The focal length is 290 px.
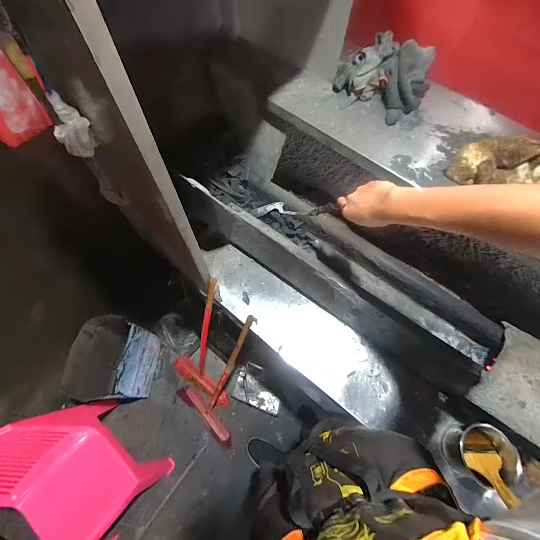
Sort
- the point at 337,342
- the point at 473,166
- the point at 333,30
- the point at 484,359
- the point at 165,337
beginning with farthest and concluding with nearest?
the point at 165,337, the point at 337,342, the point at 484,359, the point at 333,30, the point at 473,166

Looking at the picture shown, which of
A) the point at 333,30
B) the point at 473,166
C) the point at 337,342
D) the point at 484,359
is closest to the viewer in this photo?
the point at 473,166

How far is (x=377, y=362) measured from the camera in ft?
2.708

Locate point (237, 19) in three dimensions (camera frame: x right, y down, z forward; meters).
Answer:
(-0.083, -0.635, 0.743)

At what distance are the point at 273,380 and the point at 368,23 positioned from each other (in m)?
1.580

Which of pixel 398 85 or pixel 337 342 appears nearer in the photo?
pixel 398 85

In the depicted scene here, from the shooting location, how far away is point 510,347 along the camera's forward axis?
64.0cm

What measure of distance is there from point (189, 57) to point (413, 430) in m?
1.179

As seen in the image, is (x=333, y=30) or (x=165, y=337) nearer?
(x=333, y=30)

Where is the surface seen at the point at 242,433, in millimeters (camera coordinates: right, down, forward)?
(-130, 766, 1376)

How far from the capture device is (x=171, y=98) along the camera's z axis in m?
0.858

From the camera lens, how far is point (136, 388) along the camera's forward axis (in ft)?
4.375

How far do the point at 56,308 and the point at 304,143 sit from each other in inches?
71.31

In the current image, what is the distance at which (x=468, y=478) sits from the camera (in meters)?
0.694

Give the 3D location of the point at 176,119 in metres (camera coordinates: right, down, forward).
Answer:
(-0.284, -0.457, 0.894)

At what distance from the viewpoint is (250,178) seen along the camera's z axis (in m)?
0.875

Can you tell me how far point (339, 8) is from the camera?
0.595m

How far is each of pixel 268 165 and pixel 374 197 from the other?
43.8cm

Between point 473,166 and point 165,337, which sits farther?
point 165,337

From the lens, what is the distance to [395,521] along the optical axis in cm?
32.6

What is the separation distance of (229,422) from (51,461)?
680 millimetres

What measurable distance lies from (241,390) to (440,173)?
4.099ft

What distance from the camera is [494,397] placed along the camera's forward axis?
615mm
